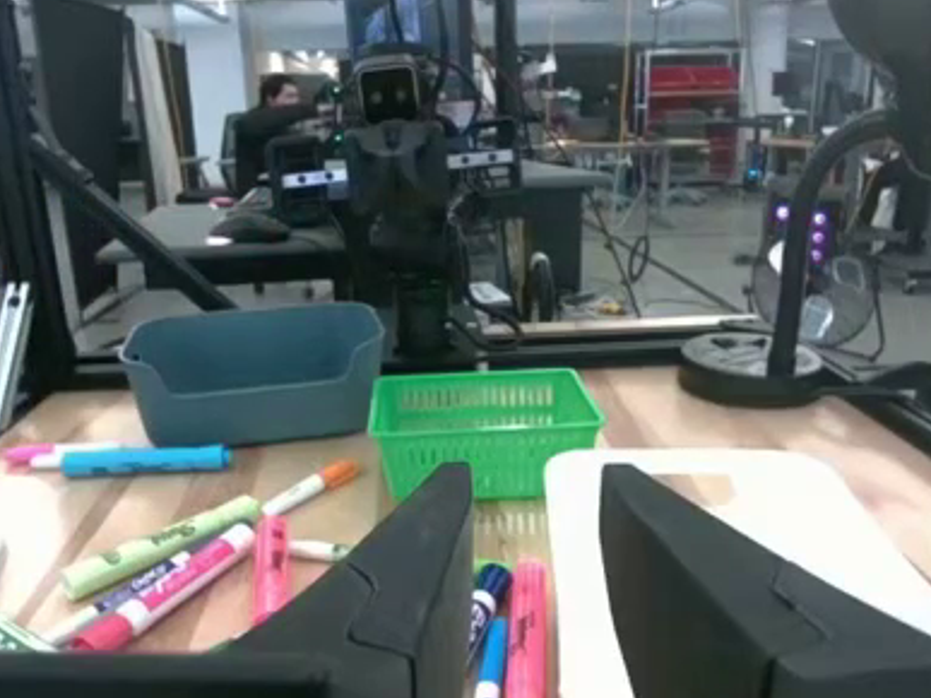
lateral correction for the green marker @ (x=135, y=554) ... left
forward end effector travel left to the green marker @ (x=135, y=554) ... 28.2 cm
